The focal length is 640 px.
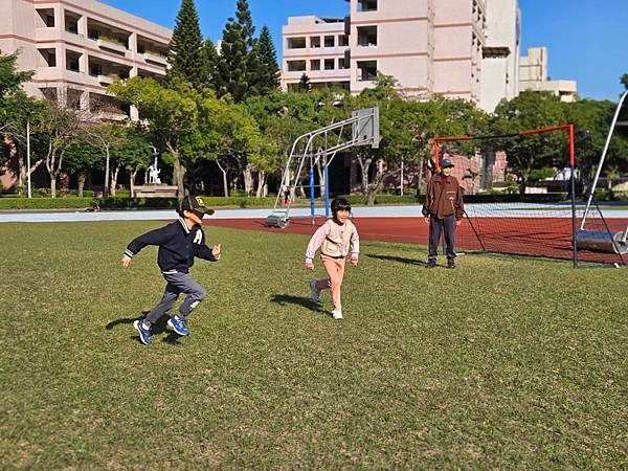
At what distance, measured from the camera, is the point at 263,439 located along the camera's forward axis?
386 centimetres

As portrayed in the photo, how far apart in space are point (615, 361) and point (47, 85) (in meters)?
46.8

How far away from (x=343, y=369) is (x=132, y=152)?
4162 cm

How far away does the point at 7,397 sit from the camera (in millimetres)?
4473

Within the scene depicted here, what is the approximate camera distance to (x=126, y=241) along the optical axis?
54.8ft

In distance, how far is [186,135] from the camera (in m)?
36.6

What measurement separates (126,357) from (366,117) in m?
19.6

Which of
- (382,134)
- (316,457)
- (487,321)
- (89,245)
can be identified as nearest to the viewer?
(316,457)

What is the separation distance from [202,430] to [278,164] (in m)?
37.8

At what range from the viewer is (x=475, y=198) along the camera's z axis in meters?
35.1

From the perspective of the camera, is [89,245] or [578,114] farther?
[578,114]

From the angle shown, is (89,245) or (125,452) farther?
(89,245)

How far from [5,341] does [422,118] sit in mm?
35596

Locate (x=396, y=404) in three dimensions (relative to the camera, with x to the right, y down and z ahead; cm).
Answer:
(57, 117, 442)

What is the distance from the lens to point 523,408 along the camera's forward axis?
4348mm

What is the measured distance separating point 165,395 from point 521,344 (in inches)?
128

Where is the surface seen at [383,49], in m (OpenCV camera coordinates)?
(5.88, -15.69, 53.91)

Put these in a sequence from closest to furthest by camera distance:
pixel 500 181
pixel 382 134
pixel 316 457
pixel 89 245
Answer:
pixel 316 457 → pixel 89 245 → pixel 382 134 → pixel 500 181

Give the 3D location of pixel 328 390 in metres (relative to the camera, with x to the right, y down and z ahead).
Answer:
(0.10, 1.14, 4.69)

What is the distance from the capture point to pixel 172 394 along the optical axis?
15.1 feet

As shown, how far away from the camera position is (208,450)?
369cm

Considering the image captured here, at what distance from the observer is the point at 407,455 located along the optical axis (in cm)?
363

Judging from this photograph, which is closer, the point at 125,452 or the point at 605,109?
the point at 125,452
